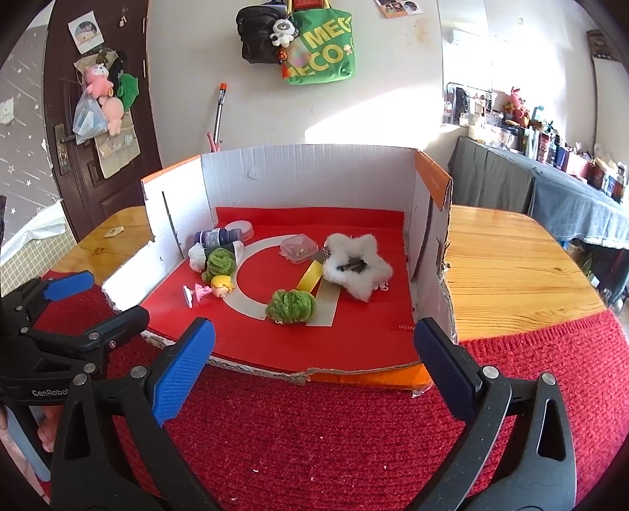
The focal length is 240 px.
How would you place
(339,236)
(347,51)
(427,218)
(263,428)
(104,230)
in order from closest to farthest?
1. (263,428)
2. (427,218)
3. (339,236)
4. (104,230)
5. (347,51)

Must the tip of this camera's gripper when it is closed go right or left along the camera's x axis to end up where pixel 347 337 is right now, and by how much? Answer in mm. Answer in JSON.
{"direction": "right", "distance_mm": 24}

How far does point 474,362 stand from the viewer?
0.211 feet

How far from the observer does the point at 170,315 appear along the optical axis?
18.8 cm

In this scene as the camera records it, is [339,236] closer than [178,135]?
Yes

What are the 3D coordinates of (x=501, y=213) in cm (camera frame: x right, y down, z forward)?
(34.5, -6.8, 34.1)

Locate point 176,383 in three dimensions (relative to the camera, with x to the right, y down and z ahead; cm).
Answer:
(-4.7, 4.6, 6.5)

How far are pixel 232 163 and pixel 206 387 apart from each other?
256 millimetres

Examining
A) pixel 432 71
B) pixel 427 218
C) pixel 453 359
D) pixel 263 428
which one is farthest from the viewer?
pixel 432 71

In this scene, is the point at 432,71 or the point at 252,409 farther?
the point at 432,71

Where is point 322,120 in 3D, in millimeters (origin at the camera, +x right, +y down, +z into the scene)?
(51, -650, 1091)

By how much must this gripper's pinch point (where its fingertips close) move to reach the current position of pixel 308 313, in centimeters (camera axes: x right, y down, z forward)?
(-0.4, 0.9, 4.4)

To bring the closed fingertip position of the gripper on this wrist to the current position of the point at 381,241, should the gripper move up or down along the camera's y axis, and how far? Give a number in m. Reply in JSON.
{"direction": "up", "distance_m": 0.048}

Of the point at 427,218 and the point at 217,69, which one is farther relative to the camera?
the point at 217,69

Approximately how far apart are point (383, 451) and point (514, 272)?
25.2 cm

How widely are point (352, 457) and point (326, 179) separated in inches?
10.48

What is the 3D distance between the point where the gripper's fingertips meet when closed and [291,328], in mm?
57

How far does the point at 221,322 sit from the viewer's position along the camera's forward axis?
7.31 inches

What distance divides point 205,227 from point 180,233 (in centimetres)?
5.2

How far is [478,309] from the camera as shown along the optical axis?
0.18 m

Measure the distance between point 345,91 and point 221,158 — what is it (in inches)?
39.18

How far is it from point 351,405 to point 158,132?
1.77m

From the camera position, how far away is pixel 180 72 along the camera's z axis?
0.99m

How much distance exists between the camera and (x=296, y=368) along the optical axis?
14.7cm

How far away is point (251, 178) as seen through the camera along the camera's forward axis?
293 mm

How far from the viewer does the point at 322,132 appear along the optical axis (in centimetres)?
112.7

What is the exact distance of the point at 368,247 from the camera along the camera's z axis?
214 mm
